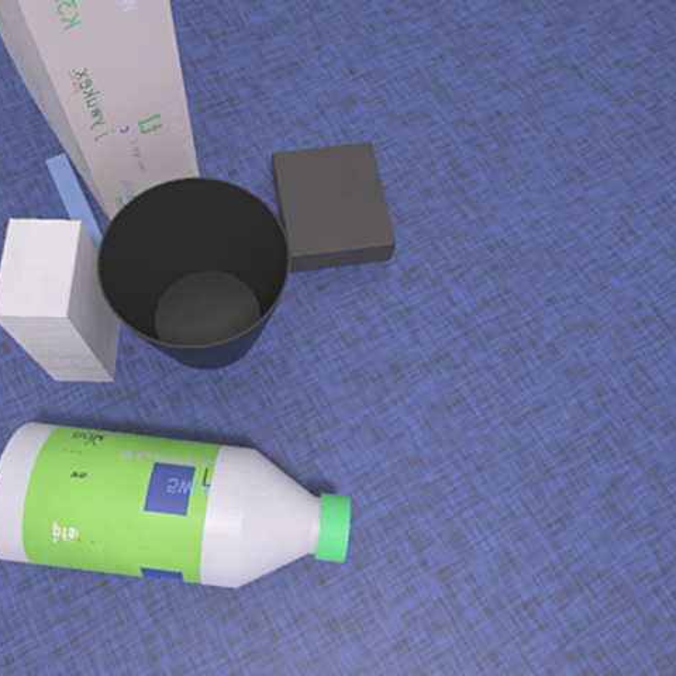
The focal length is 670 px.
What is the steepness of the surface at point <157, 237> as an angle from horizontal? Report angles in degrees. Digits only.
78

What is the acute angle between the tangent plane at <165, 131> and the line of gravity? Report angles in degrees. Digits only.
0

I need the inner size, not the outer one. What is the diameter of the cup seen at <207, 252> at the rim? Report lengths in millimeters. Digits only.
89

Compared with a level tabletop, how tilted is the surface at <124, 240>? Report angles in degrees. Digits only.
80

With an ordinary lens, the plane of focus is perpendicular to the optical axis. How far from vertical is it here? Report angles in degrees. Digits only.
68

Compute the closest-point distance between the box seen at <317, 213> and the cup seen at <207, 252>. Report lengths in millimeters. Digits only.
21

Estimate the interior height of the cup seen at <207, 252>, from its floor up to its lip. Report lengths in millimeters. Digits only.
71

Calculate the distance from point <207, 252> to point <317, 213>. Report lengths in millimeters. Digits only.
68

